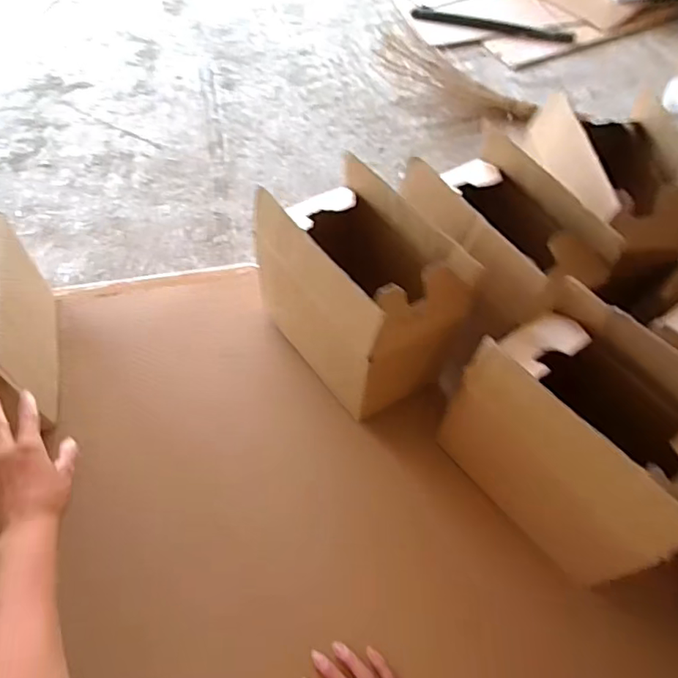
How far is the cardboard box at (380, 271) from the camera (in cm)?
63.6
